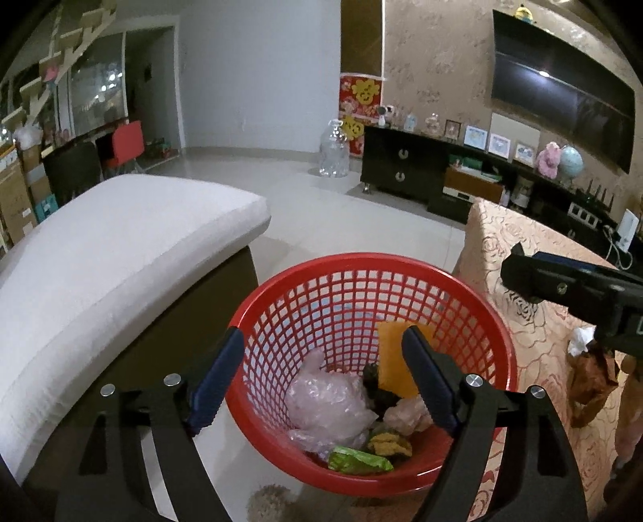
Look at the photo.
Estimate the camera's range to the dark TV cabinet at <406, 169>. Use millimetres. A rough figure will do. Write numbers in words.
one thousand two hundred eighty-two millimetres

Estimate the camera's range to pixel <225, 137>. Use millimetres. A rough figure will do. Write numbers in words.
two thousand four hundred thirteen millimetres

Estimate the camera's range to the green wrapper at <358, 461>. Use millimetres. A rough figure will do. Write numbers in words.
one hundred fifty-seven millimetres

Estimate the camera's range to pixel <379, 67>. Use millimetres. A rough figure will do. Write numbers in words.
one thousand three hundred four millimetres

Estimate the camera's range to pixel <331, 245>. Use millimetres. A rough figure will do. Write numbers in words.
one thousand seventy millimetres

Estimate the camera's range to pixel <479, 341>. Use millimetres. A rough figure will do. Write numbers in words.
one hundred seventy millimetres

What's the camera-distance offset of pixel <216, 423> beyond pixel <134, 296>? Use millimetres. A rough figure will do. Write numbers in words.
two hundred seventeen millimetres

